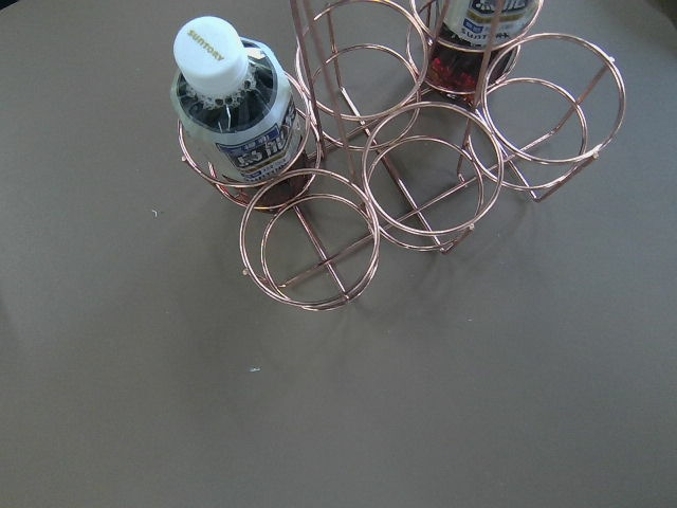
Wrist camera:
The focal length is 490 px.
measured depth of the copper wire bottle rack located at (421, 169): 423 millimeters.
